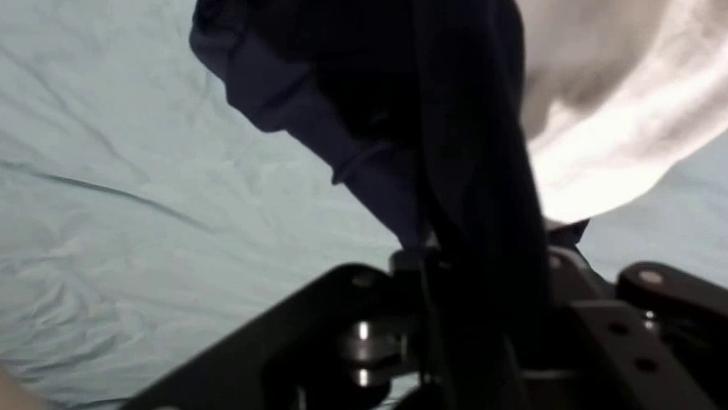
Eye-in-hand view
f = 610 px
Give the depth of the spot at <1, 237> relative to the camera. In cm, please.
85.2 centimetres
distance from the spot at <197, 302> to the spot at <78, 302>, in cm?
18.2 centimetres
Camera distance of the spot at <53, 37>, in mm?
656 millimetres
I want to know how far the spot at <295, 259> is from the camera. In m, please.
0.844 metres
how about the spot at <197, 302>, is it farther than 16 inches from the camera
yes
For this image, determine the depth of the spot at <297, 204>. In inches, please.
31.2 inches
